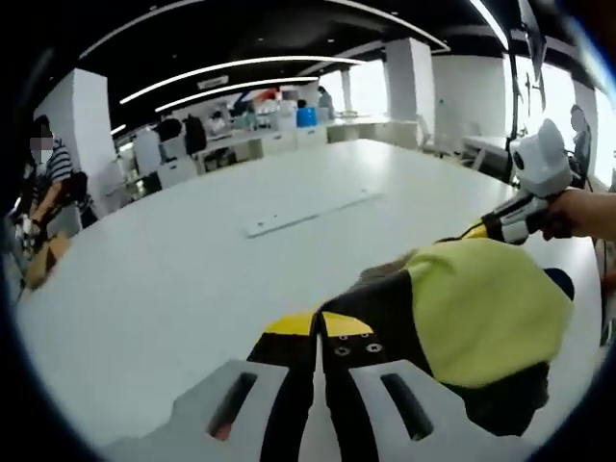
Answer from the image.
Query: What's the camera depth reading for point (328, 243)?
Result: It's roughly 11.4 inches from the lens.
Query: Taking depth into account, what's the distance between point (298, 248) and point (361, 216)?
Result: Roughly 5.1 inches in a straight line.
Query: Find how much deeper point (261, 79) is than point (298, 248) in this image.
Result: 184.3 inches behind.
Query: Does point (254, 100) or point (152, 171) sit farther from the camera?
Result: The farther one is point (254, 100).
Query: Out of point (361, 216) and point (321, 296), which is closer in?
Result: Point (321, 296) is nearer the lens.
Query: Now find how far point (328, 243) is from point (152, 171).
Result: They're about 88.5 inches apart.
